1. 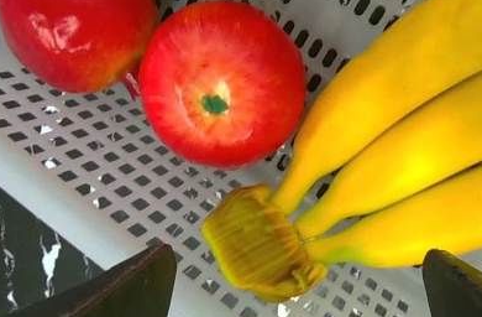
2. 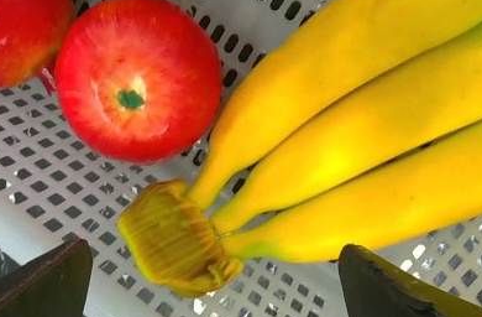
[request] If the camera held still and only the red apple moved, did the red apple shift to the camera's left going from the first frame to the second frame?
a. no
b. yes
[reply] b
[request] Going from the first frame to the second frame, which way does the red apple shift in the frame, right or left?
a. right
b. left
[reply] b
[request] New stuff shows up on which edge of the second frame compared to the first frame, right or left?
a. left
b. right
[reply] b
